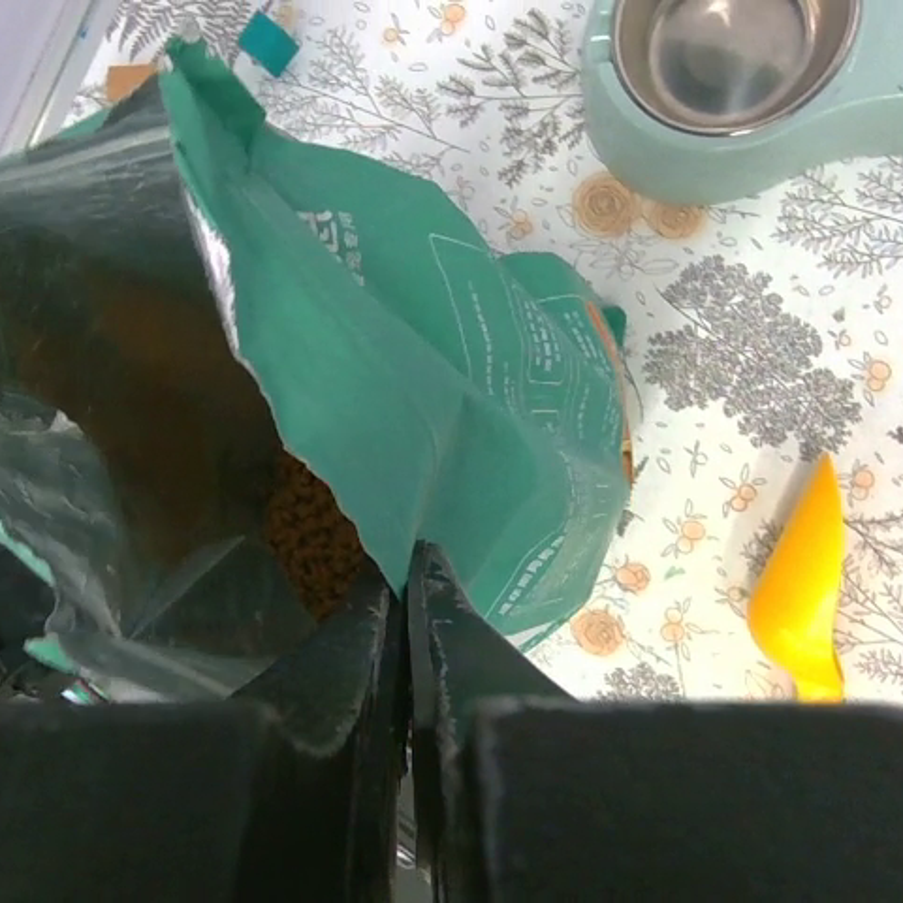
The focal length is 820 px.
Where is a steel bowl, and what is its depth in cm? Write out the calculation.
Location: (723, 61)
Opposite edges: (617, 67), (838, 67)
Size in the image = 838 - 617 = 221 px
Actual size: about 10.8 cm
Distance = focal length * actual size / size in the image = 820 * 10.8 / 221 = 40.1 cm
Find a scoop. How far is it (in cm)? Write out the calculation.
Location: (789, 606)
Opposite edges: (761, 577), (840, 578)
Size in the image = sqrt((840 - 761)^2 + (578 - 577)^2) = 79 px
Actual size: about 3.8 cm
Distance = focal length * actual size / size in the image = 820 * 3.8 / 79 = 39.4 cm
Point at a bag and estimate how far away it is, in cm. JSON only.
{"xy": [384, 375], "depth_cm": 14.4}
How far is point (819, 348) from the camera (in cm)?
45.2
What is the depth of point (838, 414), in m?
0.450
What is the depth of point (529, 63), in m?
0.494
